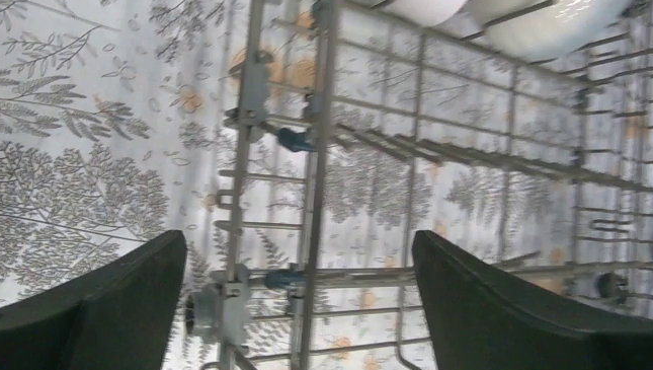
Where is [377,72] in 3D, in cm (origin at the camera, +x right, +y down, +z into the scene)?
(4.1, -9.1, 35.3)

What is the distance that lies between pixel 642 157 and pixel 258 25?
56.9 cm

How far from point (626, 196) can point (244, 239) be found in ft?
1.649

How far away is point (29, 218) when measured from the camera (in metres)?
0.237

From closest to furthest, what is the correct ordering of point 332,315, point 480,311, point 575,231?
point 480,311 → point 332,315 → point 575,231

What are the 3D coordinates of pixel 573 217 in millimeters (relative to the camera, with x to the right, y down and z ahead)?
(280, 37, 503)

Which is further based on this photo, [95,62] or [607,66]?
[607,66]

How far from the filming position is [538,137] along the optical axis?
1.516 ft

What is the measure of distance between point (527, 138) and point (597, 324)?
42.7 cm

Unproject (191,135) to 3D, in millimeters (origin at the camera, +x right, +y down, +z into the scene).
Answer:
(-88, -33, 281)

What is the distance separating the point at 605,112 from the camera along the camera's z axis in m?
0.526

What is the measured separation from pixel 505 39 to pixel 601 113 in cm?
28.9

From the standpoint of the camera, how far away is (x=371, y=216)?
358 millimetres

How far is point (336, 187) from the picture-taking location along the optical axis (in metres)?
0.339

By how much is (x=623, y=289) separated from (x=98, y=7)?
639 millimetres

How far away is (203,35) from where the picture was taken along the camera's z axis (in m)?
0.281

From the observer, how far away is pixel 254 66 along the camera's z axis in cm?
21.2

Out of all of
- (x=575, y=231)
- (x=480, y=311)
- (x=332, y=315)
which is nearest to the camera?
(x=480, y=311)

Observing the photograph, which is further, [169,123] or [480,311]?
[169,123]

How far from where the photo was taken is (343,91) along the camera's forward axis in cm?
33.9

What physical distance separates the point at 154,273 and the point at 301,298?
0.083m

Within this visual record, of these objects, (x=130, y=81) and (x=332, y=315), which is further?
(x=332, y=315)

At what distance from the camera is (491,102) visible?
1.390ft
